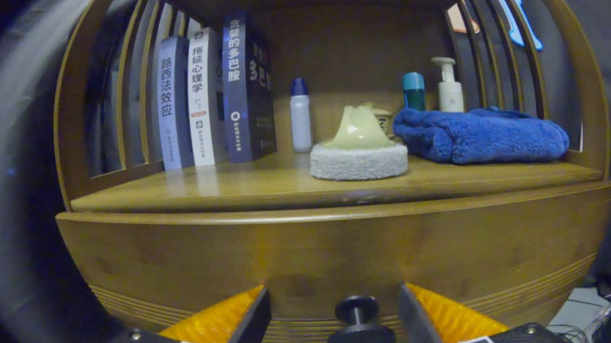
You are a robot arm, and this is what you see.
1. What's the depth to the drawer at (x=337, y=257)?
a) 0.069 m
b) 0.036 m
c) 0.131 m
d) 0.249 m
c
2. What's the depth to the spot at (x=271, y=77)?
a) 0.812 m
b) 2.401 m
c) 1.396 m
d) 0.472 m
d
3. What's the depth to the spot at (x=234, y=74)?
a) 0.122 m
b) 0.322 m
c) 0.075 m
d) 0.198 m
b
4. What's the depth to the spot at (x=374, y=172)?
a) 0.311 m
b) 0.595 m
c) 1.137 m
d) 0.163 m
d
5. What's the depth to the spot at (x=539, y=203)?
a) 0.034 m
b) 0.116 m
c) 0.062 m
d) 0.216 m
b
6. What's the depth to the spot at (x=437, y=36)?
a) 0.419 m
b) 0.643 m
a
